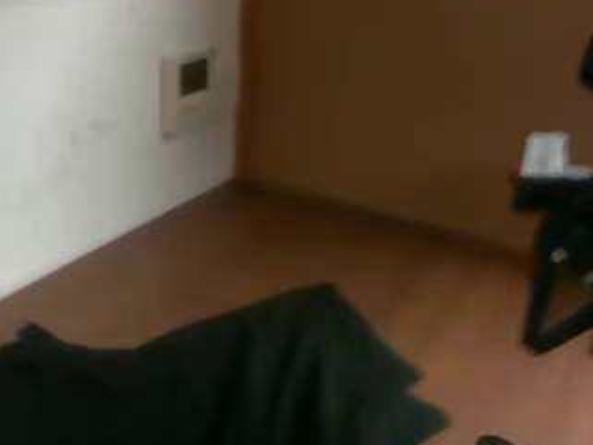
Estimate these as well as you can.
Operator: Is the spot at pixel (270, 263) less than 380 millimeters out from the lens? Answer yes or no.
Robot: No
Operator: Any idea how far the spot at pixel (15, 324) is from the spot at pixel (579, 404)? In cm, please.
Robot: 62.6 centimeters
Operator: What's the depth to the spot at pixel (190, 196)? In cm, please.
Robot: 106.6 centimeters
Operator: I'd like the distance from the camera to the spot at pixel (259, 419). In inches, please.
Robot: 23.1 inches
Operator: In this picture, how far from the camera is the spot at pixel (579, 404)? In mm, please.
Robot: 682 millimeters
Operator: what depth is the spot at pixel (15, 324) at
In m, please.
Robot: 0.668 meters
